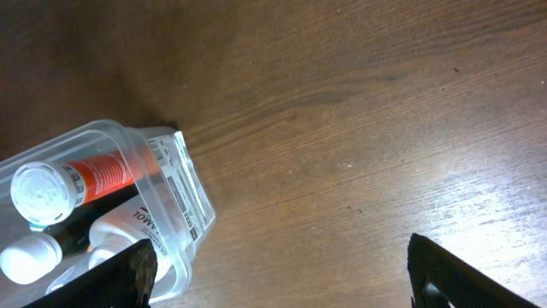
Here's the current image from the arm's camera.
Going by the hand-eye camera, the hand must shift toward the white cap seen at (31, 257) down.
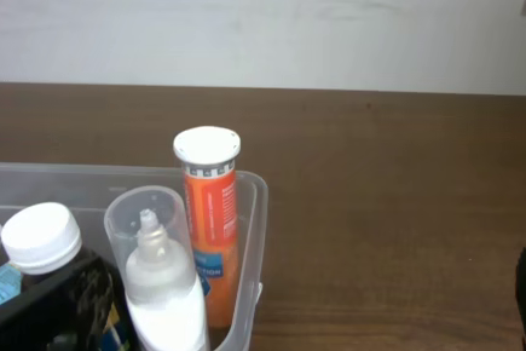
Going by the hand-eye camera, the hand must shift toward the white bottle down.
